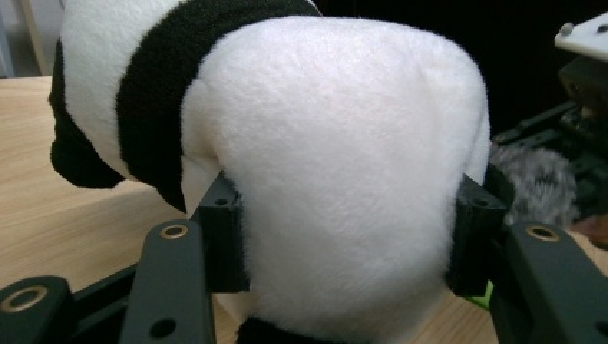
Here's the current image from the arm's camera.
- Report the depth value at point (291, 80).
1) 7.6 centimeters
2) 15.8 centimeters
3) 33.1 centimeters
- 1) 7.6 centimeters
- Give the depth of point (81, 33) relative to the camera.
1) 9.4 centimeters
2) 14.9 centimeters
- 1) 9.4 centimeters
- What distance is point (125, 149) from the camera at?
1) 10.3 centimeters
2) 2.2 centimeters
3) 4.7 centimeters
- 1) 10.3 centimeters
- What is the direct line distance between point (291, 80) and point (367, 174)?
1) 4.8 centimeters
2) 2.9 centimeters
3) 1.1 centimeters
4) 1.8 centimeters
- 2) 2.9 centimeters
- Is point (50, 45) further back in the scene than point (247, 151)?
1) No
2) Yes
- 2) Yes
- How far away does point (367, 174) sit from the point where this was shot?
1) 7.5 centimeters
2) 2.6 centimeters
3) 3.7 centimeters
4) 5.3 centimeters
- 1) 7.5 centimeters
